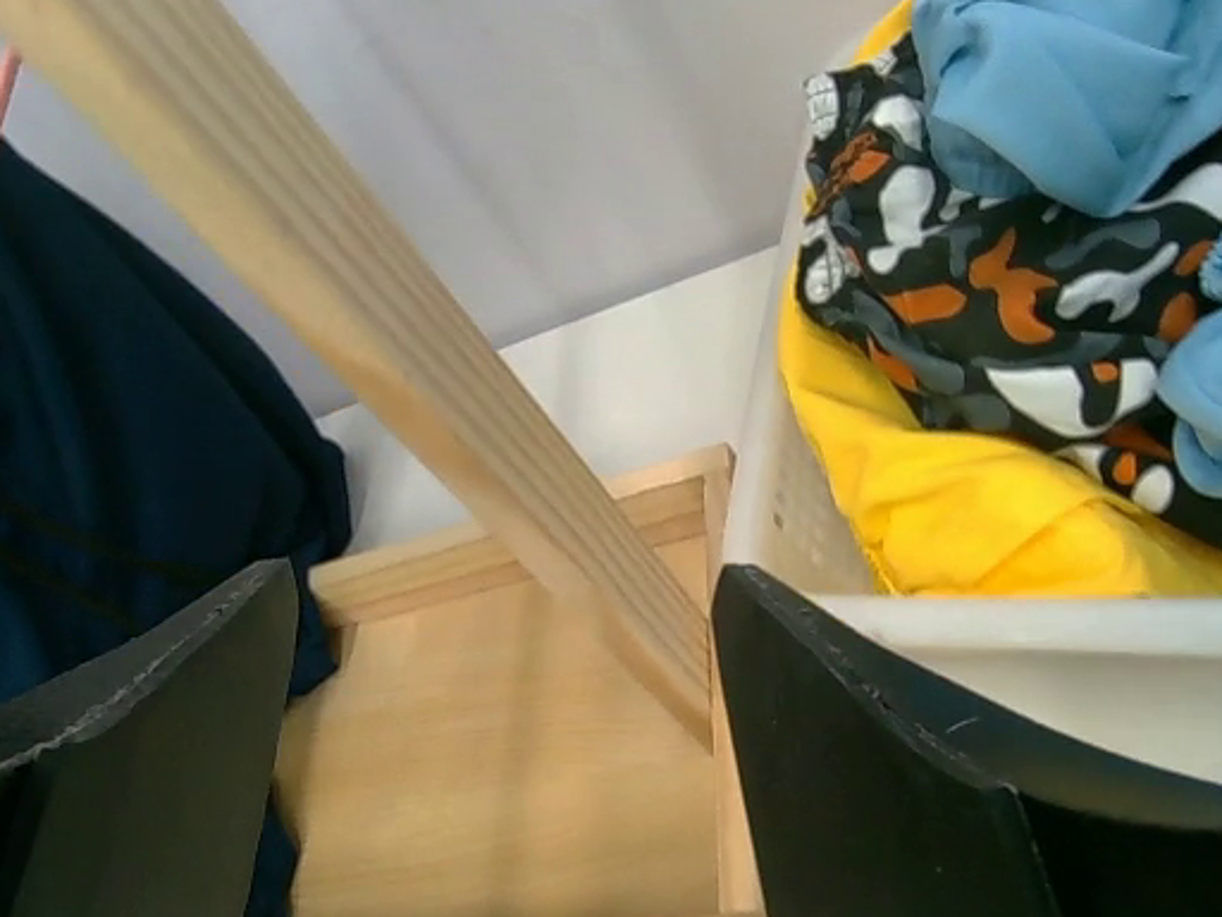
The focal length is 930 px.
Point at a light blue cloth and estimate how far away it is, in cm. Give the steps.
Position in the image: (1211, 368)
Opposite edges: (1206, 318), (1206, 493)
Apparent size = 493 - 318 = 175 px
True size ~ 5.1 cm
Depth = focal length * true size / apparent size = 930 * 5.1 / 175 = 27.1 cm
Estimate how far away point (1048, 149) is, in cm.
27.4
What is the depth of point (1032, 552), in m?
0.300
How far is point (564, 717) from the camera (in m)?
0.494
